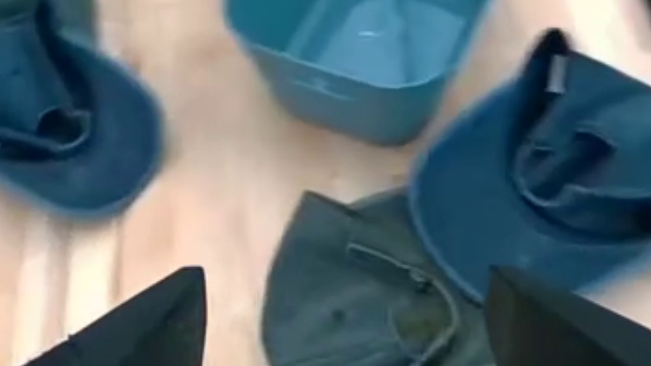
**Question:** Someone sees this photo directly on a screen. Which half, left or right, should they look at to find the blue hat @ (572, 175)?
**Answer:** Right

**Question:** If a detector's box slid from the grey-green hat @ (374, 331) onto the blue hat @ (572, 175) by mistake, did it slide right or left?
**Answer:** Right

